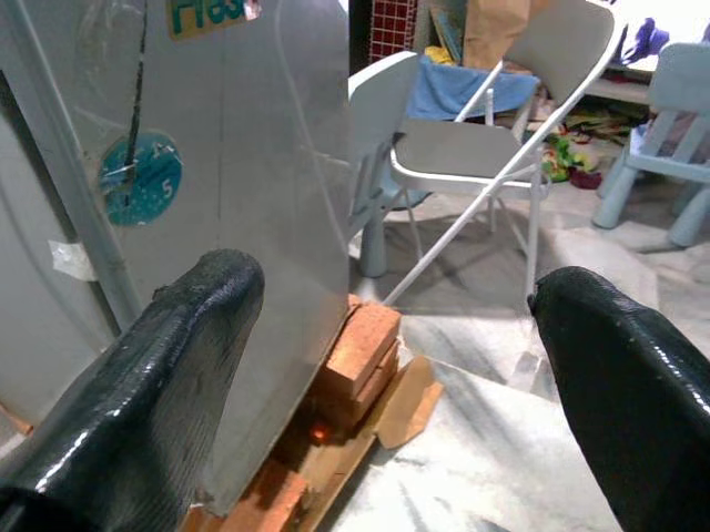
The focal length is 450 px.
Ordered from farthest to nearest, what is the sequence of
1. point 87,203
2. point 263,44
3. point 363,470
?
point 363,470
point 263,44
point 87,203

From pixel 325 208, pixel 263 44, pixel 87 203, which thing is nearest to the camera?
pixel 87 203

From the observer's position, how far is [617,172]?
161.0 centimetres

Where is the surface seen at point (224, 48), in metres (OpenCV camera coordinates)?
(-0.111, -0.181, 0.381)

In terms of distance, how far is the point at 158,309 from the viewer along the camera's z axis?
0.238 feet

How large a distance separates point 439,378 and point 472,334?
173 mm

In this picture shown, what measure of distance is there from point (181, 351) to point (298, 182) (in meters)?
0.53

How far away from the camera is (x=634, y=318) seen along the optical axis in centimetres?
7.4

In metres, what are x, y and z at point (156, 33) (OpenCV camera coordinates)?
(-0.139, -0.159, 0.313)

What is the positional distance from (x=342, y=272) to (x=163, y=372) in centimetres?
76.4

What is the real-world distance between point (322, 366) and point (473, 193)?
50.7 centimetres

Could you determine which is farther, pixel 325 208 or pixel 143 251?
pixel 325 208

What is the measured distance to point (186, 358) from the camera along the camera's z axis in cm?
6.5

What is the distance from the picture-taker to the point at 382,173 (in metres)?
1.12

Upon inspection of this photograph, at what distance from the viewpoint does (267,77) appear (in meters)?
0.46

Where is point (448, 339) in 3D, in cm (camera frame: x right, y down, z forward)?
(23.4, 19.8, 112.8)

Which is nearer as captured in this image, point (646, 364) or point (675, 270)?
point (646, 364)

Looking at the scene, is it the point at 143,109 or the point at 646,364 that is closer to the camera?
the point at 646,364

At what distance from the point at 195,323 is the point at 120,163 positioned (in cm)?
29.1

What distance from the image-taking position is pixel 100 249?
0.32 m

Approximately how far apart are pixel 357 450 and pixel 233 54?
71.0 centimetres

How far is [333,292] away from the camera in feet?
2.62

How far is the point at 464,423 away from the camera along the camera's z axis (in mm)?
952
